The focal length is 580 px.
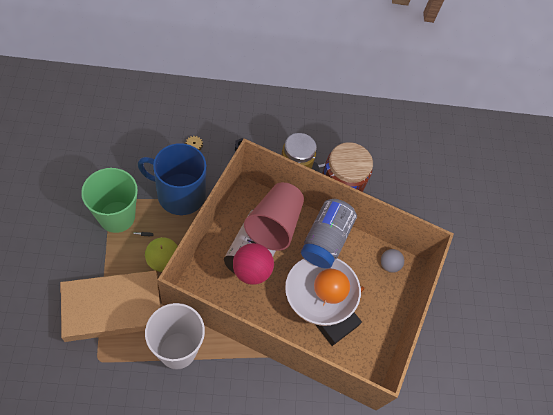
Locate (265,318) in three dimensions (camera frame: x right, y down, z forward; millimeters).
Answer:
(-20, 192, 1006)

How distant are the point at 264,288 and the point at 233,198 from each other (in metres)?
0.188

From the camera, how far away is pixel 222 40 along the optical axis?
8.189 feet

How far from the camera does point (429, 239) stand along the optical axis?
1.030 metres

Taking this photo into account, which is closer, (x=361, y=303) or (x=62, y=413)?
(x=62, y=413)

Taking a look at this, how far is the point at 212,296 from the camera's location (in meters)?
1.014

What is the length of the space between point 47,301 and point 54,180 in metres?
0.235

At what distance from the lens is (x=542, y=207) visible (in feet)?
3.883

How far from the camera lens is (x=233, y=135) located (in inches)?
46.45

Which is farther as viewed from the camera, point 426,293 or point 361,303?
point 361,303

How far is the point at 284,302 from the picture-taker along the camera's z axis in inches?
40.28

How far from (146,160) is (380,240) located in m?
0.458

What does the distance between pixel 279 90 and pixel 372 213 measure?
37.0cm

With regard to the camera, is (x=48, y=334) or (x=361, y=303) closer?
(x=48, y=334)

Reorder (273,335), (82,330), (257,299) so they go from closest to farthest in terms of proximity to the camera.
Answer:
(273,335) → (82,330) → (257,299)

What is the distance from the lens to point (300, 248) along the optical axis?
1.075 m

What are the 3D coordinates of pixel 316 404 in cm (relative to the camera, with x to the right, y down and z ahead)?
(6.5, 32.2, 95.2)

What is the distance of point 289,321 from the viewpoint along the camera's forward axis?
3.307 ft

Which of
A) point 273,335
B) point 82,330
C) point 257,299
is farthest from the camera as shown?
point 257,299

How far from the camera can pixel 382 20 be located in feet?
8.730

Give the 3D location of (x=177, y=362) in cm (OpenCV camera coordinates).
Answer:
(-14.7, 23.2, 86.8)

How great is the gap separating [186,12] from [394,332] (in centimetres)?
195.9

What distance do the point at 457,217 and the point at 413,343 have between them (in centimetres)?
35.1
